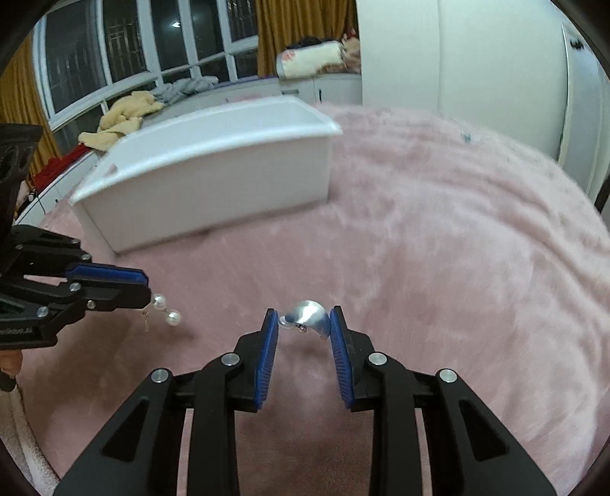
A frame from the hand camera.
depth to the spot at [177, 82] (inches): 61.1
3D dist the spot at [354, 144] to the spot at [335, 160] (inches): 2.8
depth reading for the spot at [428, 214] (inches): 9.4
the spot at [226, 242] depth estimate (inches): 9.3
